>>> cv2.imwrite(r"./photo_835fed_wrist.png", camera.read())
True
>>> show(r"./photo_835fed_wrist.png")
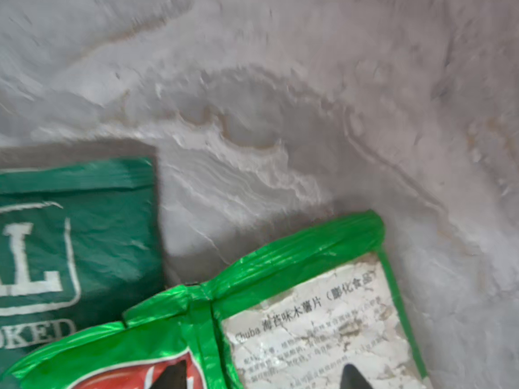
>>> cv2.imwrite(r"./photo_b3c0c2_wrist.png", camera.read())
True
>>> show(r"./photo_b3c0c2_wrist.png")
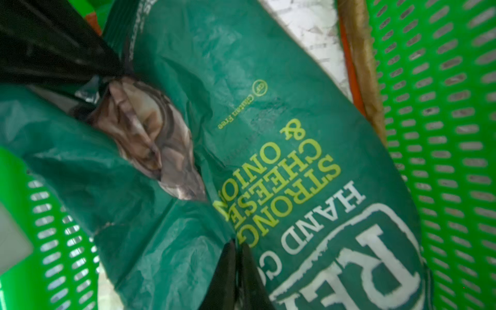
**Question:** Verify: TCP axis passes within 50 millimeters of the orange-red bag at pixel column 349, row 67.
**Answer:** No

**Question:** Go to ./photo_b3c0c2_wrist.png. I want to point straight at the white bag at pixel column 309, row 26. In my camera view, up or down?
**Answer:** Head up to aim at the white bag at pixel column 309, row 26.

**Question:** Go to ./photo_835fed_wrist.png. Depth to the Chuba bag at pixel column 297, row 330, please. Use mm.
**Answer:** Depth: 121 millimeters.

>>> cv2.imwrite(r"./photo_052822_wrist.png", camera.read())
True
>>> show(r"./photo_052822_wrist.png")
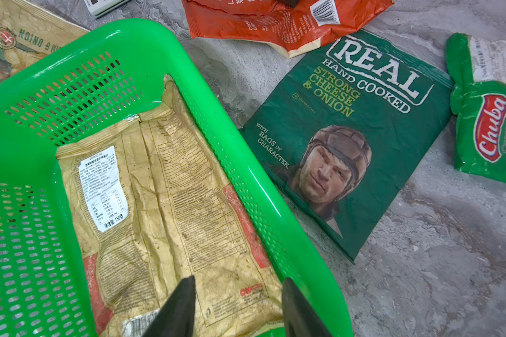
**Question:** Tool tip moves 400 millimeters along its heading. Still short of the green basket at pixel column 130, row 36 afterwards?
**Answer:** No

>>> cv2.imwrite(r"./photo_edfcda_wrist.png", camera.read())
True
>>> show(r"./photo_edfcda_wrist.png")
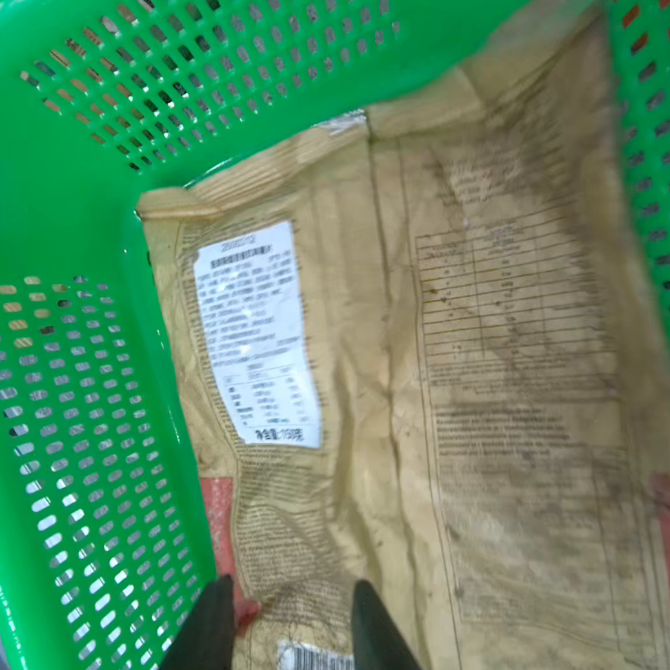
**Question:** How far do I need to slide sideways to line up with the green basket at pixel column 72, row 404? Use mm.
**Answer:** 98 millimeters to the left, roughly.

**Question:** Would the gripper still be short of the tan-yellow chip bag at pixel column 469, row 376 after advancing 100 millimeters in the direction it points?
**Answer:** No

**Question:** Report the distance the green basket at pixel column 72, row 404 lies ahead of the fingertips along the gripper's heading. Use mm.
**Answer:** About 97 millimeters along the axis.

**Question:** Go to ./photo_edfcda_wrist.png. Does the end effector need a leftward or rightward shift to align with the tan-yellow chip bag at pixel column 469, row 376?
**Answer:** Right, that's it.

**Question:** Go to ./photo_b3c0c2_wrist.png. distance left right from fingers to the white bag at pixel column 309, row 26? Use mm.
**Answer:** Just about 49 millimeters to the right.

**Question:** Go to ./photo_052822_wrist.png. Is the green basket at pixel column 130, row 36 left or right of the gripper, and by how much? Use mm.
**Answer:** 122 millimeters to the left or so.

